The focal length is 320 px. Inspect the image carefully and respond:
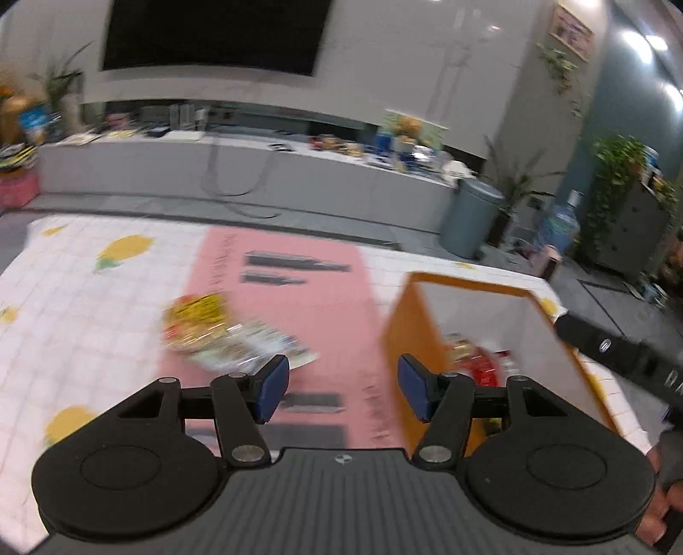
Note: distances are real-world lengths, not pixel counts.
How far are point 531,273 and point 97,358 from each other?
6.652ft

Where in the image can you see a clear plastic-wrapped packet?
[256, 346]

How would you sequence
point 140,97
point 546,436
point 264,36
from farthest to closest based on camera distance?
1. point 140,97
2. point 264,36
3. point 546,436

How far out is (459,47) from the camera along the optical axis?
1315 mm

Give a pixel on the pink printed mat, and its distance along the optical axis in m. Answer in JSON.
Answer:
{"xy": [307, 299], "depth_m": 0.457}

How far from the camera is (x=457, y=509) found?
1.73 inches

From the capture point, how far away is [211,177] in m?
1.390

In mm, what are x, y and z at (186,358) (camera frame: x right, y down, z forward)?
(-171, 80, 311)

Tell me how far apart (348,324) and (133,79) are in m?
1.802

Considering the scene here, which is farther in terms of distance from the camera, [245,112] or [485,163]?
[485,163]

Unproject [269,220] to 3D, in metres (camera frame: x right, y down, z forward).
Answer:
(-0.350, -0.306, 1.458)

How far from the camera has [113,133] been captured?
4.067ft

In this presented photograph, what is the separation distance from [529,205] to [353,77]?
155.0 cm

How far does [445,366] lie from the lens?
26.3 centimetres

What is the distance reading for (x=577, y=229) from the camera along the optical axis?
6.071ft

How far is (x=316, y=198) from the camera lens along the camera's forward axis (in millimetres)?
1550

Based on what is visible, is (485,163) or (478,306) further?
(485,163)

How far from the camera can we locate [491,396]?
3.53 inches

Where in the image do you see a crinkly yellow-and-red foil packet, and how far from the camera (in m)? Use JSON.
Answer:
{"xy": [198, 324], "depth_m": 0.316}

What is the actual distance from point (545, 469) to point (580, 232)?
291.3 centimetres
